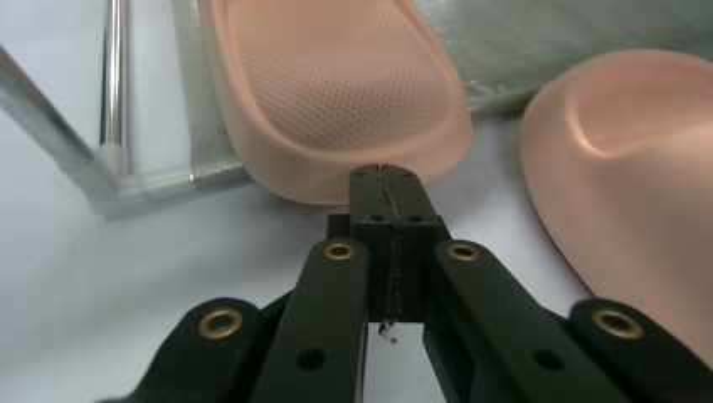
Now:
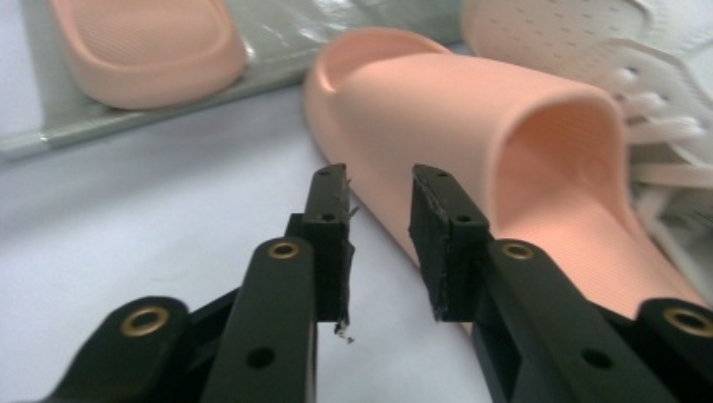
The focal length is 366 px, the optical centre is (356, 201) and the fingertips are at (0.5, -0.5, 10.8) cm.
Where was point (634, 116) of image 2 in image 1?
out of view
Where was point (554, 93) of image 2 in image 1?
out of view
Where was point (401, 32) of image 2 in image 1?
[682, 59]
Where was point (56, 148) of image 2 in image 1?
[202, 188]
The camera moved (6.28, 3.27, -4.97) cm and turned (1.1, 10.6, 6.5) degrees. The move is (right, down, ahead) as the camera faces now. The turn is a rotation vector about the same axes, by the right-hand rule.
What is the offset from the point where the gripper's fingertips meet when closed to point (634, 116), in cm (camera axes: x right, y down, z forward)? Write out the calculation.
Match in image 1: out of view, so can't triangulate
Depth by eye ~ 14.5 cm
Right of the camera = (x - centre x) * depth / focal length = (634 - 356) * 14.5 / 366 = 11.0 cm
Down from the camera = (y - centre y) * depth / focal length = (116 - 201) * 14.5 / 366 = -3.4 cm
Offset = (right, down, depth) - fingertips = (11.0, -3.4, 14.5) - (0.5, -0.5, 10.8) = (10.5, -2.9, 3.7) cm
Would the fingertips close on that exact spot? no
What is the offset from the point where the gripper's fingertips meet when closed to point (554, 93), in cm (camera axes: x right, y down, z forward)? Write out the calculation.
Match in image 1: out of view, so can't triangulate
Depth by eye ~ 12.0 cm
Right of the camera = (x - centre x) * depth / focal length = (554 - 356) * 12.0 / 366 = 6.5 cm
Down from the camera = (y - centre y) * depth / focal length = (93 - 201) * 12.0 / 366 = -3.5 cm
Offset = (right, down, depth) - fingertips = (6.5, -3.5, 12.0) - (0.5, -0.5, 10.8) = (6.0, -3.0, 1.2) cm
Would the fingertips close on that exact spot? no
